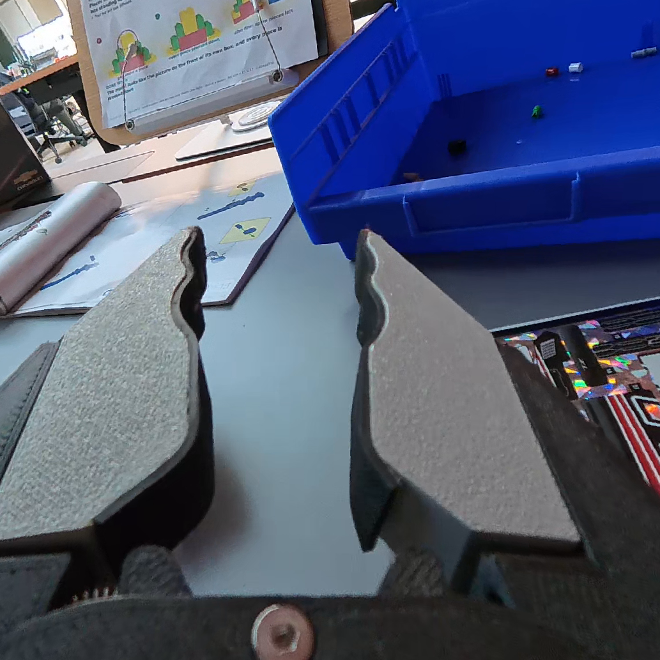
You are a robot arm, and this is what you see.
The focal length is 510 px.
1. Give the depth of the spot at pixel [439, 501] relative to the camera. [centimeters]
Approximately 7cm.
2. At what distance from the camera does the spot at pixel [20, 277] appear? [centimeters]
About 45cm.
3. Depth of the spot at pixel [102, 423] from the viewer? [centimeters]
About 8cm.
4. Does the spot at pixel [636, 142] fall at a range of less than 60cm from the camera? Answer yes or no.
yes
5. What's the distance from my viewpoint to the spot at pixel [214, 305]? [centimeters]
Estimated at 34cm.
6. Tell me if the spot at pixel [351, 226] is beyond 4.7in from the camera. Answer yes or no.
yes
